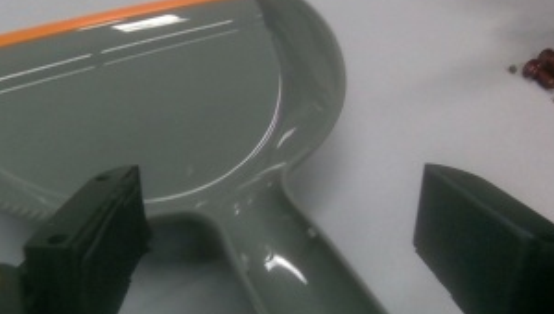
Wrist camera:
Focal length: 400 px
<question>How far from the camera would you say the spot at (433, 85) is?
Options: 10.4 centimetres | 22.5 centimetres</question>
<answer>22.5 centimetres</answer>
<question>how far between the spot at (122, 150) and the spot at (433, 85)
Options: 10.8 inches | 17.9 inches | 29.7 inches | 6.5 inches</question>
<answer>6.5 inches</answer>
